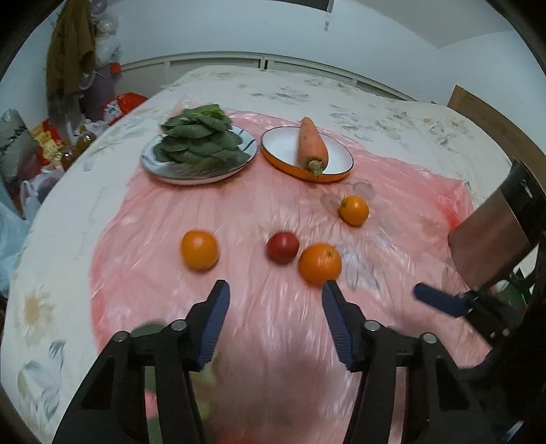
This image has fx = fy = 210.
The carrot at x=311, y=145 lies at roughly 30.0 cm from the camera.
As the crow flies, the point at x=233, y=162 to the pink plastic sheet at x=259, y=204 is 7.9 cm.
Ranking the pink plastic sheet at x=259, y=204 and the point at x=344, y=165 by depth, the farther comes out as the point at x=344, y=165.
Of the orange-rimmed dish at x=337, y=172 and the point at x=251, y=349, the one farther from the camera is the orange-rimmed dish at x=337, y=172.
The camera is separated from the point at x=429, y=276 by 23.0 cm.
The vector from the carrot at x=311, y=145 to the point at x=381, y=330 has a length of 28.6 cm.
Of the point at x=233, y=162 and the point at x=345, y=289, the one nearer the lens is the point at x=345, y=289.
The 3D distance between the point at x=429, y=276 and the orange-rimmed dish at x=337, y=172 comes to 21.6 cm.
